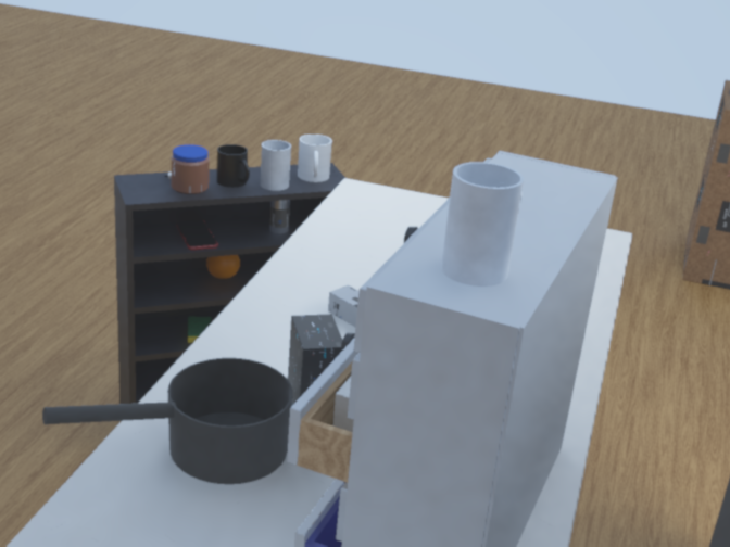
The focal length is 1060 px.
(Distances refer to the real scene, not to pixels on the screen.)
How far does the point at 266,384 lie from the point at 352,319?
0.329m

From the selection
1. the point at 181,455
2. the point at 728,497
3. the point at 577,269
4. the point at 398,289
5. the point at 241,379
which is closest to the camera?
the point at 398,289

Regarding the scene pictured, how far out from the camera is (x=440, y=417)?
1.065m

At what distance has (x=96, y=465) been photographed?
1426mm

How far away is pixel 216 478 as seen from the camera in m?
1.409

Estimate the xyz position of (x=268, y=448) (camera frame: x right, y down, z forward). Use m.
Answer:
(-0.128, 0.234, 1.415)

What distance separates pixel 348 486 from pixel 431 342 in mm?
217

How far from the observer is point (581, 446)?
156.2 cm

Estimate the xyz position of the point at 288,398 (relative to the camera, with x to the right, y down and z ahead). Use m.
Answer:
(-0.106, 0.174, 1.473)

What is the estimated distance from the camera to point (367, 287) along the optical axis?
40.86 inches

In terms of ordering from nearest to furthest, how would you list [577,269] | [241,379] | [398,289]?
1. [398,289]
2. [577,269]
3. [241,379]

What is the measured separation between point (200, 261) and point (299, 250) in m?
0.721

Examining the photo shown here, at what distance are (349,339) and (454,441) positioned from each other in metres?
0.306

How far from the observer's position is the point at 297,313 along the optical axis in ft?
6.045

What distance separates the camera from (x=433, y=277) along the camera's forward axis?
1069 millimetres

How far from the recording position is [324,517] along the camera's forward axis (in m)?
1.269

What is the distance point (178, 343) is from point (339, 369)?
4.863 ft

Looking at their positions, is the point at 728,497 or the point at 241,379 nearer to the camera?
the point at 241,379

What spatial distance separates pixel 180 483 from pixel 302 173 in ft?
4.296

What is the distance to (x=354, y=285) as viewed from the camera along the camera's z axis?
195.1 centimetres

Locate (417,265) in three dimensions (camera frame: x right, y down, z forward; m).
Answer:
(0.054, -0.008, 1.090)

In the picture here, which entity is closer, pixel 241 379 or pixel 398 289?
pixel 398 289
